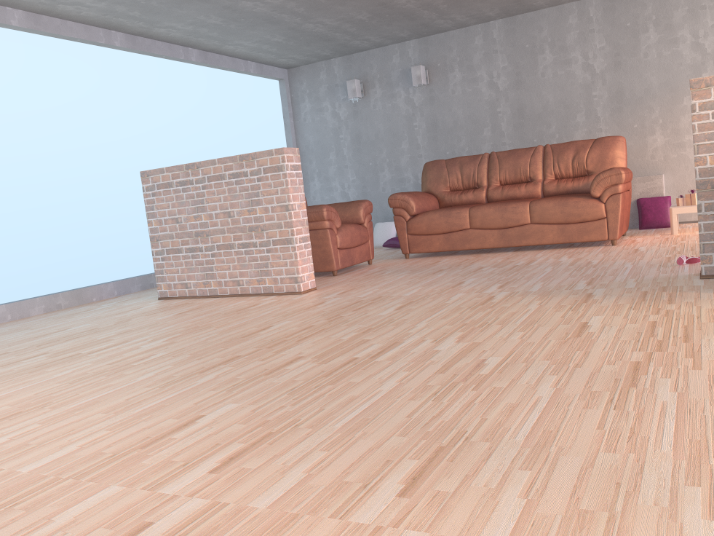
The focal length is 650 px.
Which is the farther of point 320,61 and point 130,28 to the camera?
point 320,61

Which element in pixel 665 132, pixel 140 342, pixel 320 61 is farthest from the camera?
pixel 320 61

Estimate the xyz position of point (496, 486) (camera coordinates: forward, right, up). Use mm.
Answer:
(1362, 293, -460)

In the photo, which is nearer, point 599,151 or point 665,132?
point 599,151

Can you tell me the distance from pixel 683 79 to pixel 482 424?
6.12 m

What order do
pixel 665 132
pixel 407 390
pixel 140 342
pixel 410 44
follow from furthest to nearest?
pixel 410 44 → pixel 665 132 → pixel 140 342 → pixel 407 390

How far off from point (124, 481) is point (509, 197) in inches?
209

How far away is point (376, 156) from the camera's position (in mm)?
8242

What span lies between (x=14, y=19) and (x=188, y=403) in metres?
4.45

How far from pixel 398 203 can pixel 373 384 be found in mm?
4217

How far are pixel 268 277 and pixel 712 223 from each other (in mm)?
2915

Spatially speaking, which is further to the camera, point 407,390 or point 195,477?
point 407,390

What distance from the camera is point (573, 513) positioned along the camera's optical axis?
3.99ft

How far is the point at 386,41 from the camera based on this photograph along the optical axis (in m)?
7.75

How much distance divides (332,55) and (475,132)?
6.88 ft

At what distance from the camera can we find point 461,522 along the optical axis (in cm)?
123

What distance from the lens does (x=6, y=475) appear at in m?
1.75

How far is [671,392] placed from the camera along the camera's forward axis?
5.89ft

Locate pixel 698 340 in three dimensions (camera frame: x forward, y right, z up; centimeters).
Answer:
(228, 121, -26)

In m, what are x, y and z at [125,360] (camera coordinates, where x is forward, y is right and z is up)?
(3.07, -1.10, -0.44)

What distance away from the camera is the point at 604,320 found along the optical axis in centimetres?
275

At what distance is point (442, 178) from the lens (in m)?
6.79

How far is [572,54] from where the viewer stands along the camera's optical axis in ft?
22.9
